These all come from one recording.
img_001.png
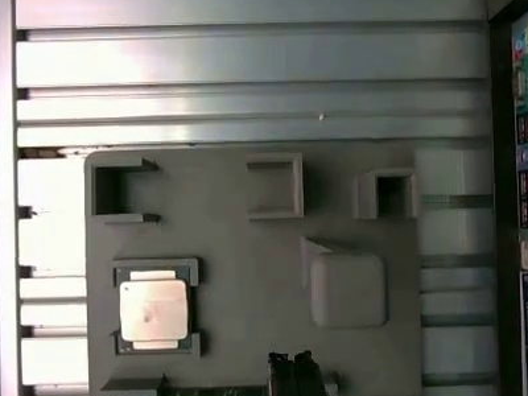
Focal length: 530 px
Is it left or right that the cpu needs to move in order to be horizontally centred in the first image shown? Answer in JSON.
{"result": "right"}

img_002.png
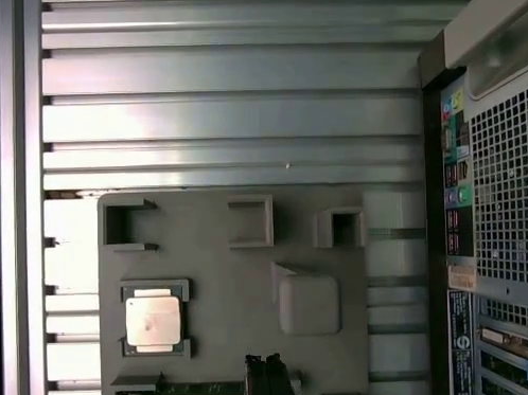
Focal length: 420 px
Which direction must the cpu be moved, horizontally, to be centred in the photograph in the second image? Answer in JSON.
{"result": "right"}

